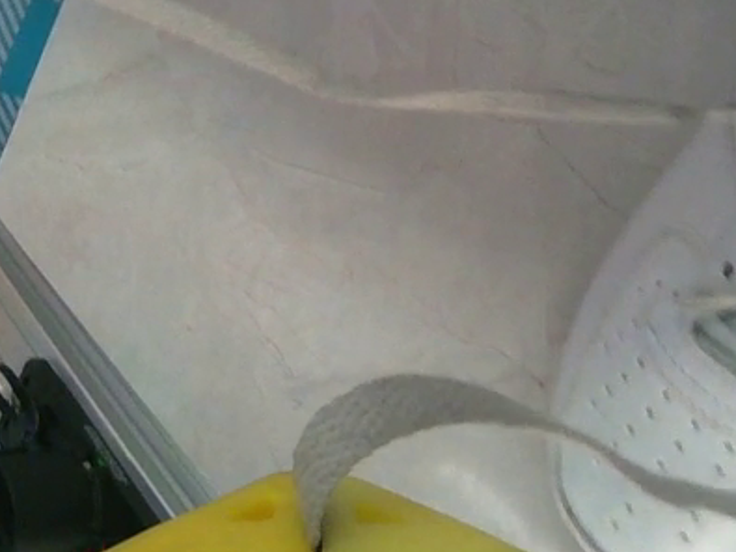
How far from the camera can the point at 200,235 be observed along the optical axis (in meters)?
0.397

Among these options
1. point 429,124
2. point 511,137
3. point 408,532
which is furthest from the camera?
point 429,124

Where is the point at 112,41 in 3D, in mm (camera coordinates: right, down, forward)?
(-167, -153, 459)

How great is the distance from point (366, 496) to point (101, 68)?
44.8cm

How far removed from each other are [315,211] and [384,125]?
53 millimetres

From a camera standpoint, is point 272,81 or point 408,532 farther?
point 272,81

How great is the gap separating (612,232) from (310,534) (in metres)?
0.226

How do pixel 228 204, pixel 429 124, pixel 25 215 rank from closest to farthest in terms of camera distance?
pixel 429 124, pixel 228 204, pixel 25 215

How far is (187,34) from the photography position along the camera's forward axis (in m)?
0.417

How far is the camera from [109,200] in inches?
17.57

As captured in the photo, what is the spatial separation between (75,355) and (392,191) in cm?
24.5

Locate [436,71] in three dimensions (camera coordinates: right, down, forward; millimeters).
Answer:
(30, -90, 323)

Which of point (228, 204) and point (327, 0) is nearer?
point (327, 0)

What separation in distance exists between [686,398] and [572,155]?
11.7 centimetres

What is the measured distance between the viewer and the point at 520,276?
0.965 feet

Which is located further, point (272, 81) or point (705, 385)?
point (272, 81)

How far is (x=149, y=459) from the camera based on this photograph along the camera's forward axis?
404 millimetres

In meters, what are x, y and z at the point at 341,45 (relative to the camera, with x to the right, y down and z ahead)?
(-0.013, -0.112, 0.353)

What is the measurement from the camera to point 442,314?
0.312 metres

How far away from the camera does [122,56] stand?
0.451 m

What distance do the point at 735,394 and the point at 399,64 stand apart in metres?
0.206

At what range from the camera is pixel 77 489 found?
0.389m

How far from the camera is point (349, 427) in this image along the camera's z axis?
0.083 metres
